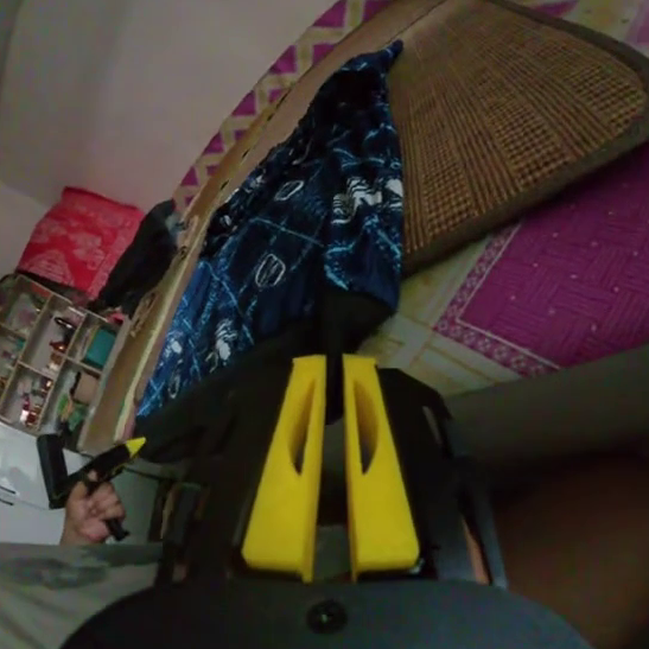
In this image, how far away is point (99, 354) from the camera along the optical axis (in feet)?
10.548

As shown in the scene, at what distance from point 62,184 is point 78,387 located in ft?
7.806

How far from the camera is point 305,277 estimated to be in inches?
16.44

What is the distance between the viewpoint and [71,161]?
283.6 cm

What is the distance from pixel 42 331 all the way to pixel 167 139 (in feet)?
7.825

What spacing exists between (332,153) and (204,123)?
2.640 meters

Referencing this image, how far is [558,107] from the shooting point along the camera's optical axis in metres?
0.241

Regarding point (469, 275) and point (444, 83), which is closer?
point (469, 275)

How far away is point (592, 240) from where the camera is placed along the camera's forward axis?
18.6 cm

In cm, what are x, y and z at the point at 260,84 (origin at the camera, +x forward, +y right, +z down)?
(217.0, -48.8, -181.3)

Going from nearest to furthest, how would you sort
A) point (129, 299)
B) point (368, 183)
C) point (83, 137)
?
point (368, 183) → point (129, 299) → point (83, 137)

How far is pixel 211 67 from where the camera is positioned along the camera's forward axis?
207.0 centimetres

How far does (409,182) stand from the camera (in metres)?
0.369

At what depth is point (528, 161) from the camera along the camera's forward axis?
0.801ft

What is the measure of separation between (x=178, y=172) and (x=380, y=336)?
11.044 ft

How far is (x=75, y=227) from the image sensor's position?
300.0 cm

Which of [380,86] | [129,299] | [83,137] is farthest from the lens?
[83,137]

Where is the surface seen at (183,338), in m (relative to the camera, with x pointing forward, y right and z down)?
(0.717, -0.318, 0.028)

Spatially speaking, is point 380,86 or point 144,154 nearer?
point 380,86

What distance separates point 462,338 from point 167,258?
119.1 cm

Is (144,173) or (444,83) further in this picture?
(144,173)

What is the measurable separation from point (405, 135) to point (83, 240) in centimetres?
376.6

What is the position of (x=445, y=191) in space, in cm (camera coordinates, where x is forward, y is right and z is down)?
(31.3, 12.0, -13.6)
